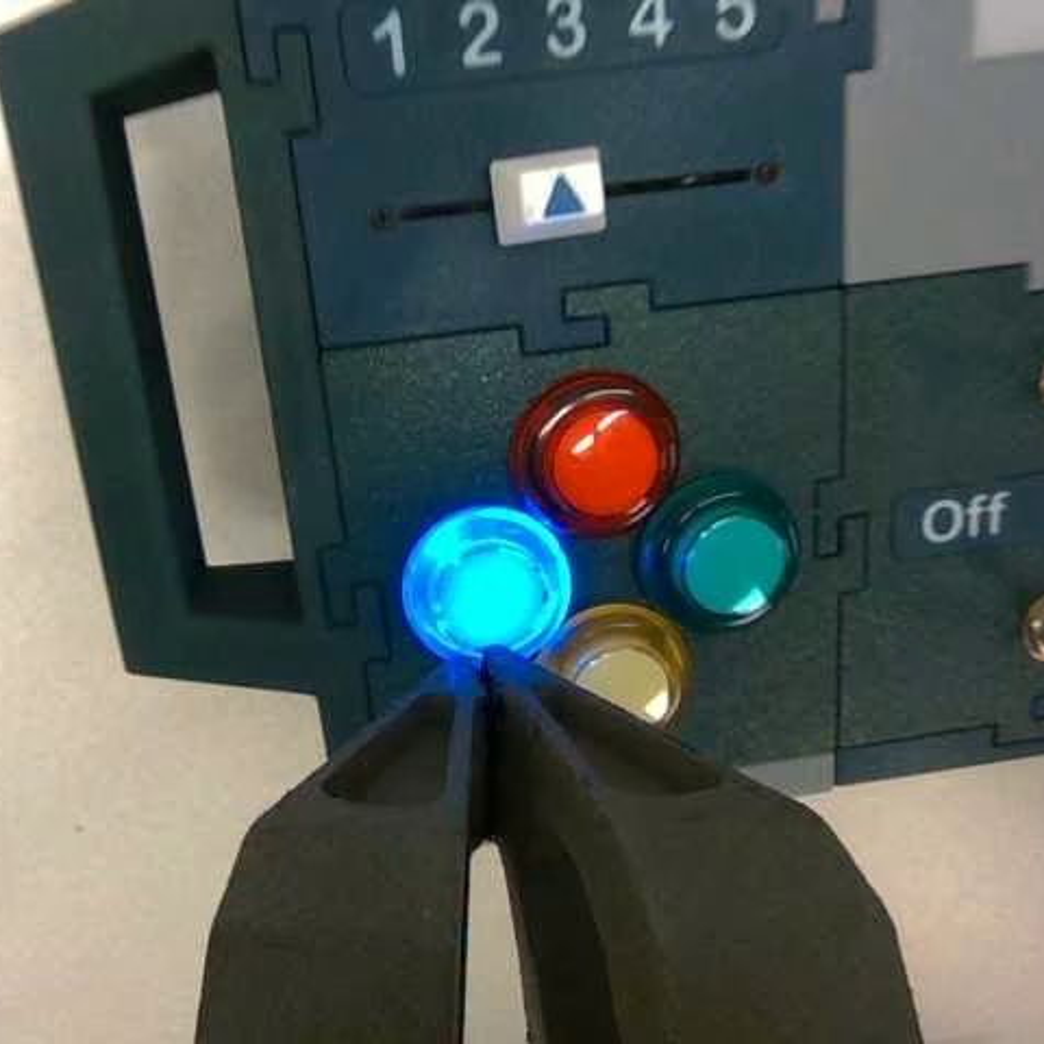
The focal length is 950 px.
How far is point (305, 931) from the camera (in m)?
0.070
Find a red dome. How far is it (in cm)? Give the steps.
Pixel: (597, 455)
Edges: (538, 396), (659, 502)
Size in the image = √((659 − 538)² + (502 − 396)²) = 161 px
Physical size ≈ 3.0 cm
Distance from the camera = focal length × physical size / size in the image = 950 × 3.0 / 161 = 17.7 cm
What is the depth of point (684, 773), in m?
0.093
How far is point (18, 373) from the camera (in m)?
0.253
